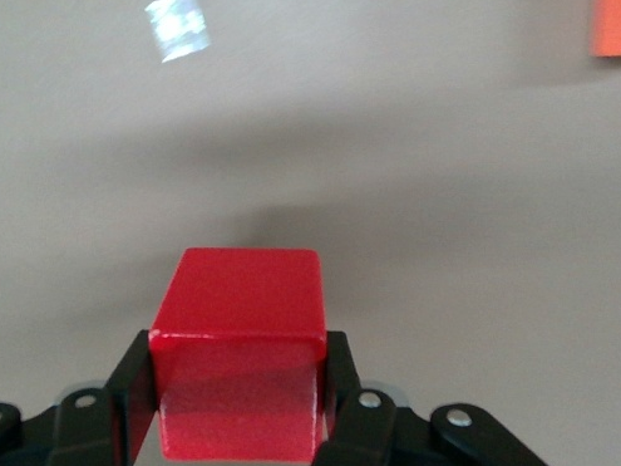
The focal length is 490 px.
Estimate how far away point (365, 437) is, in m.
0.099
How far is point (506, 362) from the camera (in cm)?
29.9
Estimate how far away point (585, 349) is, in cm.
29.8
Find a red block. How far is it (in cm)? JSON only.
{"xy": [240, 349], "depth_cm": 13.1}
